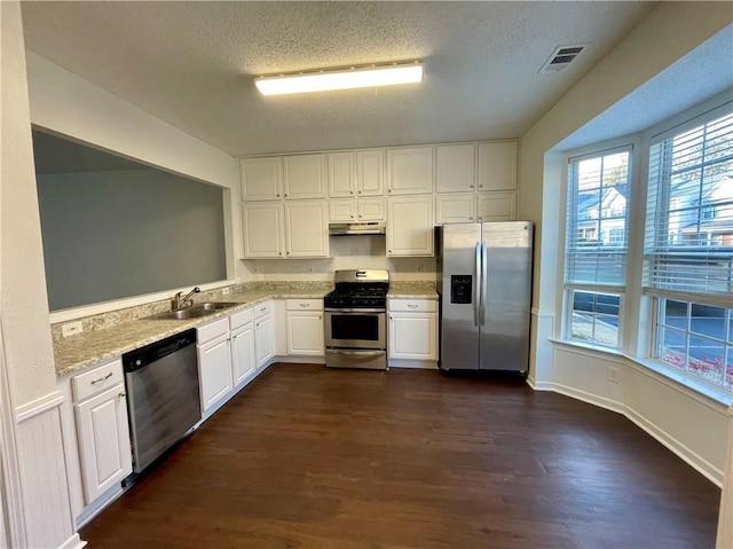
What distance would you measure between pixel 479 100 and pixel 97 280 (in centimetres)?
534

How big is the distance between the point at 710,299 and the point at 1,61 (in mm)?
3783

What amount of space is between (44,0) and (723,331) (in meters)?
4.09

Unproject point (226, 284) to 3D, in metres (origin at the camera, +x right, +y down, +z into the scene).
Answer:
(-1.72, 0.13, 3.66)

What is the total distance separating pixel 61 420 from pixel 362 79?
2.52 meters

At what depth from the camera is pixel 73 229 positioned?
4.26 m

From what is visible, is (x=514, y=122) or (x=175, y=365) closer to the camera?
(x=175, y=365)

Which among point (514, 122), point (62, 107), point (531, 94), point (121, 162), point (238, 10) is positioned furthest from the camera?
point (121, 162)

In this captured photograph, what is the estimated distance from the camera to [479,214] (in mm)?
3537

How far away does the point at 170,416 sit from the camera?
6.80ft

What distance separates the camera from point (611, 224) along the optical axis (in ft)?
8.45

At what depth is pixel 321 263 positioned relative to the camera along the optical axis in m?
4.14

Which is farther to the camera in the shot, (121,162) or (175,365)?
(121,162)

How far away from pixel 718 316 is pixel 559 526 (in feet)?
5.36

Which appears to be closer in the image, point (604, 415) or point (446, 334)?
point (604, 415)

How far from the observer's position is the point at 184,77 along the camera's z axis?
80.7 inches

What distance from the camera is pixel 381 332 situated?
11.3 ft

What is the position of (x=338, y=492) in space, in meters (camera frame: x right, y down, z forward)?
(-0.17, 1.28, 1.75)

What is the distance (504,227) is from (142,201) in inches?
187

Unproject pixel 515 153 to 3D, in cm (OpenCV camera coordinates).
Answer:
(171, -139, 340)

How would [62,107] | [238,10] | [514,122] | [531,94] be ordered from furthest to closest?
[514,122]
[531,94]
[62,107]
[238,10]

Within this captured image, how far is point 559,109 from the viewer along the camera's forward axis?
2514mm

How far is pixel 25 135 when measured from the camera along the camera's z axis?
126 cm
